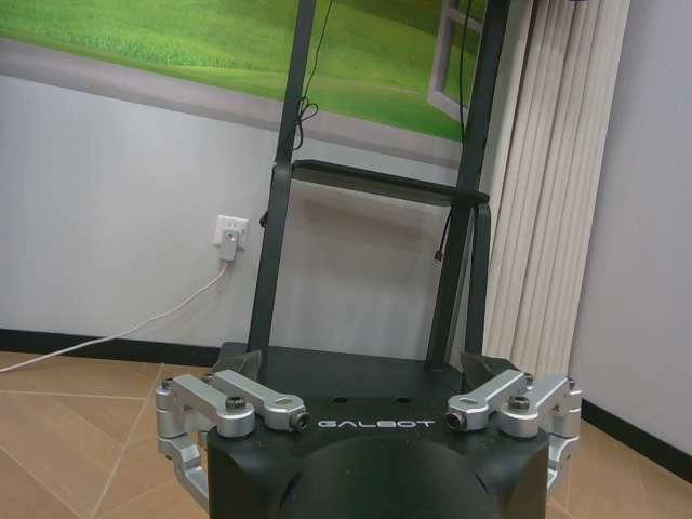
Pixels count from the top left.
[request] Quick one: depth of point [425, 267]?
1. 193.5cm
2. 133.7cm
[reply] 2
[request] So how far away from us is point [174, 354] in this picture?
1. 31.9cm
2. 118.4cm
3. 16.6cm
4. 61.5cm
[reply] 2
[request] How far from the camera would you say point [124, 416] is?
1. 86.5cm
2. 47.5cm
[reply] 1
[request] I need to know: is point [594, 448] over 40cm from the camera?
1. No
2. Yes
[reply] 2
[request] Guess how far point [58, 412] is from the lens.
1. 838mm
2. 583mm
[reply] 1
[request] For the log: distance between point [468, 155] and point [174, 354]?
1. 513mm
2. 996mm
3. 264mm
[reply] 2
